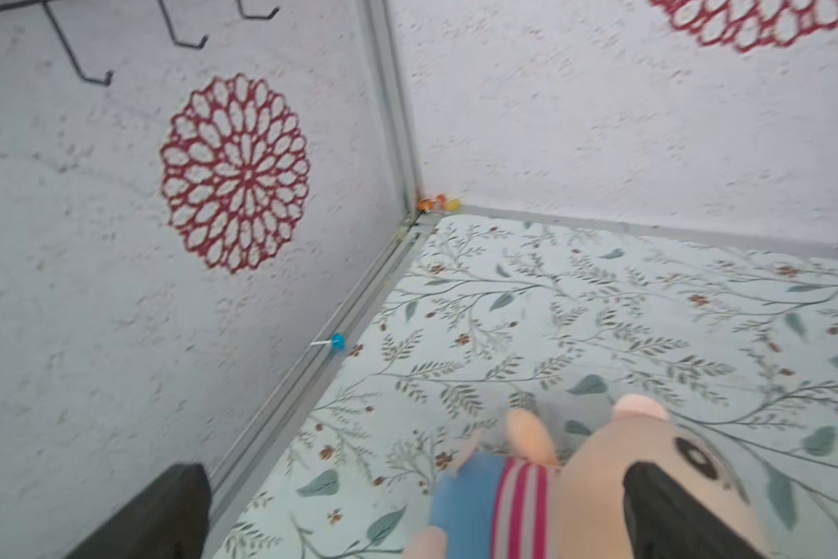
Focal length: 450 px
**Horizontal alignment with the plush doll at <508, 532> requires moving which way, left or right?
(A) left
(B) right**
(B) right

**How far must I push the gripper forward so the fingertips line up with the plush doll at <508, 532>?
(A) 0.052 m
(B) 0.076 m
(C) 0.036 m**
(B) 0.076 m

